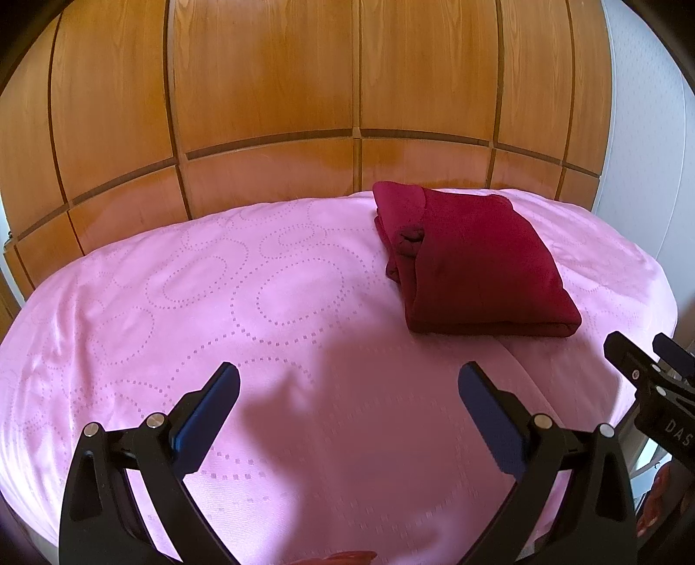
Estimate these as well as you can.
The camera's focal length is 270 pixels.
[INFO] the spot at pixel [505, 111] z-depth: 495 mm
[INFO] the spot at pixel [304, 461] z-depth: 150 mm
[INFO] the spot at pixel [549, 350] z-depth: 211 mm
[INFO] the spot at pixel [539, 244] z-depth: 272 mm
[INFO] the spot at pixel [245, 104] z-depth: 403 mm
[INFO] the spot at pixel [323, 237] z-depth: 378 mm
